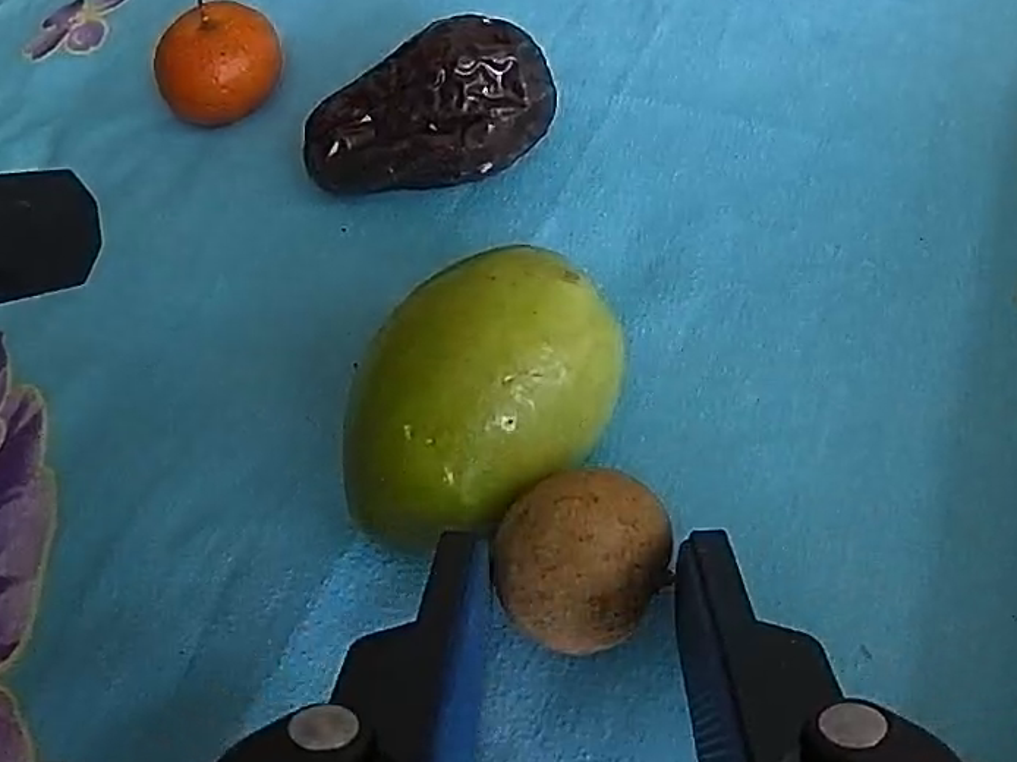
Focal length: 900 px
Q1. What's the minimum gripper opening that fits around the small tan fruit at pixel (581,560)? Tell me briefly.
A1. Roughly 2.3 cm.

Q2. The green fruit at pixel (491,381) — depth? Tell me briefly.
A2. 12.5 cm.

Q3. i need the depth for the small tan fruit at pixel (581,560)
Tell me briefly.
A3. Somewhere near 11.4 cm.

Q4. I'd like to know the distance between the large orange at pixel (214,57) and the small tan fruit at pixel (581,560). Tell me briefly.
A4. ~16.7 cm

